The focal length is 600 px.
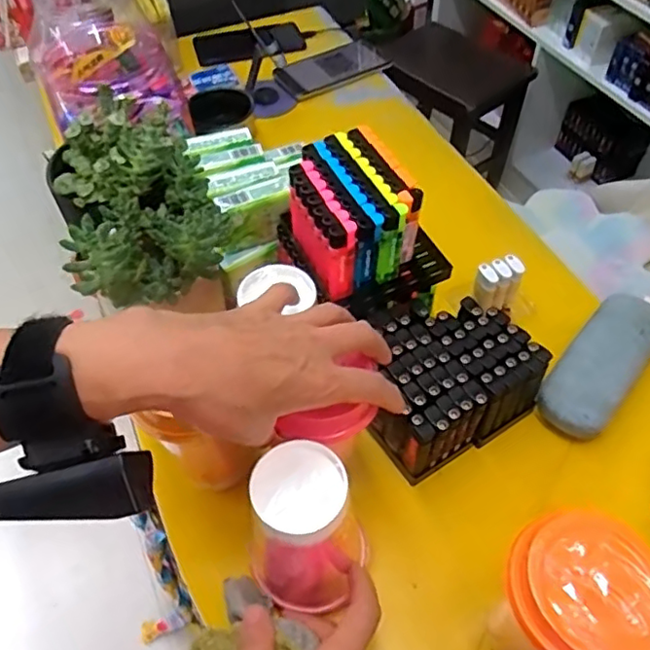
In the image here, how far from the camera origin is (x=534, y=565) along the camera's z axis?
1.033ft

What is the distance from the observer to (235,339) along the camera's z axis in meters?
0.298

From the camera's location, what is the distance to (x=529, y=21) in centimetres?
160.6

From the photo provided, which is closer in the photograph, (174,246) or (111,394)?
(111,394)

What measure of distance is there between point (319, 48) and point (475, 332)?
59.7 cm

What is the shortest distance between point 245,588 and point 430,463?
0.542 ft

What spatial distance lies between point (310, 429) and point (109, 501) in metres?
0.131

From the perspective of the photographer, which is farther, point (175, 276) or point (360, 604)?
point (175, 276)

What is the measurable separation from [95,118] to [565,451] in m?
0.490

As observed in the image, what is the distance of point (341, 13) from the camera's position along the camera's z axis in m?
1.064

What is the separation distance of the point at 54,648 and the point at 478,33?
1.990m

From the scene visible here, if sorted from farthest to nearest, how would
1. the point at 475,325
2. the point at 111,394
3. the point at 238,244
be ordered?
1. the point at 238,244
2. the point at 475,325
3. the point at 111,394

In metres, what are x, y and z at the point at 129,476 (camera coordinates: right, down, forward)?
(-0.091, 0.070, 0.280)

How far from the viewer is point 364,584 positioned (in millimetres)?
371

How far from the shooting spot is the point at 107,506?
0.913 ft

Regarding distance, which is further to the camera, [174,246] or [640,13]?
[640,13]

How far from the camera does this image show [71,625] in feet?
4.036

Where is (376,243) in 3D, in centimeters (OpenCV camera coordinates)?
(3.8, -6.1, 45.3)

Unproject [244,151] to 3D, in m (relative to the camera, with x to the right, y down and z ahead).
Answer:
(-0.077, -0.167, 0.579)

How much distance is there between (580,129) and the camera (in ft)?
5.868

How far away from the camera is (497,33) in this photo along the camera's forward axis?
185.7 centimetres

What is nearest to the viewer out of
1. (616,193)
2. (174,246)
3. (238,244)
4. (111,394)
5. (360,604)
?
(111,394)

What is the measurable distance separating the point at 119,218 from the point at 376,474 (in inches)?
11.05
